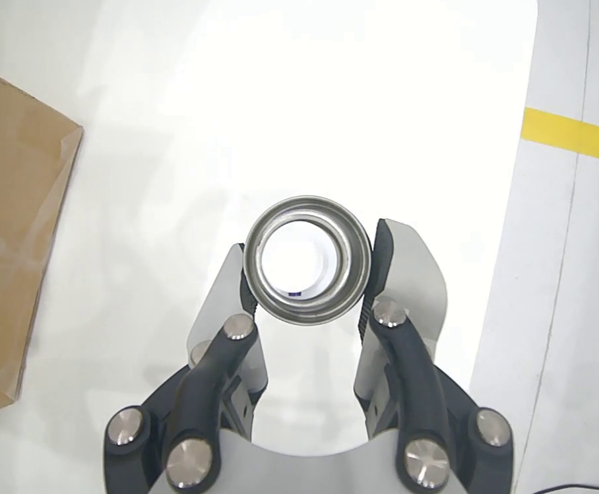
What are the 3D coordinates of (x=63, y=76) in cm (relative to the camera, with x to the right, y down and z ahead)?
(-20.4, -14.5, 27.1)

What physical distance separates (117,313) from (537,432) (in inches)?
38.61

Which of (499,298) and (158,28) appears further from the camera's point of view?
(499,298)

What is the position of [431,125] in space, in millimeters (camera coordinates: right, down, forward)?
(105, -95, 242)

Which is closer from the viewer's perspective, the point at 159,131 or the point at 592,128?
the point at 159,131

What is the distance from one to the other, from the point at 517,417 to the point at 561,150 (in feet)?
2.315

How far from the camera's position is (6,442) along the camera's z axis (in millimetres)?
263

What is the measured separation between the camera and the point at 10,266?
248 mm

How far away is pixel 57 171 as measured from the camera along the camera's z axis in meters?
0.260

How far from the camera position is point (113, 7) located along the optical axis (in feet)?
0.884

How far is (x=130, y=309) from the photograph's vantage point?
26.0 cm

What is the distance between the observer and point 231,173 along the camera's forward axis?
256 millimetres

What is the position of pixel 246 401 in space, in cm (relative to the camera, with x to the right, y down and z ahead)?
(-1.5, 4.3, 9.1)

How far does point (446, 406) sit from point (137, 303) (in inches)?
9.69

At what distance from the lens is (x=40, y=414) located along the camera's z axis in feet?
0.859

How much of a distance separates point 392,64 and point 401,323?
0.240 metres

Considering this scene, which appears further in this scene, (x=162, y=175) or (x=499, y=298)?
(x=499, y=298)

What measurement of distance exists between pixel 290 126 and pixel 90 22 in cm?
20.5

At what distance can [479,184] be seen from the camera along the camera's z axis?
23.7cm

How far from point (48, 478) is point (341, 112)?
369 mm

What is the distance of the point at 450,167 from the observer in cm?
24.0
